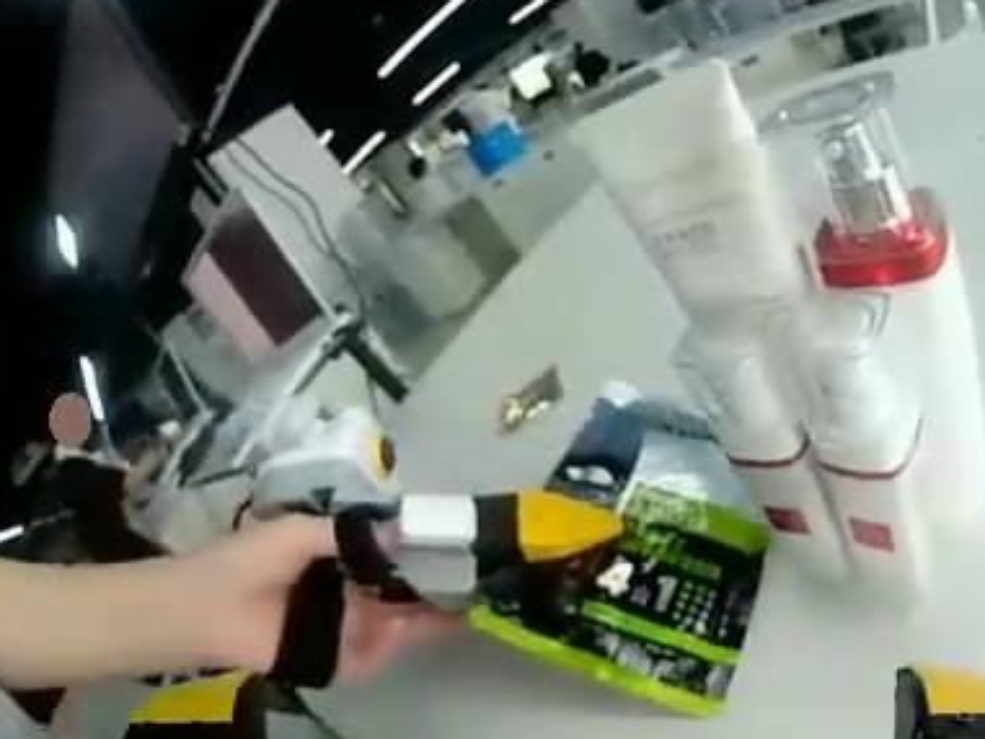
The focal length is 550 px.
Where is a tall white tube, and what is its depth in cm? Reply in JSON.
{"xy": [694, 182], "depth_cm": 14.1}
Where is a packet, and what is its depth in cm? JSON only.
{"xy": [650, 556], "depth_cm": 24.1}
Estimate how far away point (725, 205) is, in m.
0.140
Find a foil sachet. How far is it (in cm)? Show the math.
Position in the image: (526, 404)
Endpoints: (499, 424), (559, 380)
Apparent span = sqrt((559 - 499)^2 + (424 - 380)^2) = 74 px
Actual span ≈ 6.7 cm
Distance from the camera = focal length * actual span / apparent span = 550 * 6.7 / 74 = 49.8 cm
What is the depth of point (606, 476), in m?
0.273
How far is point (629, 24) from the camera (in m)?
3.491
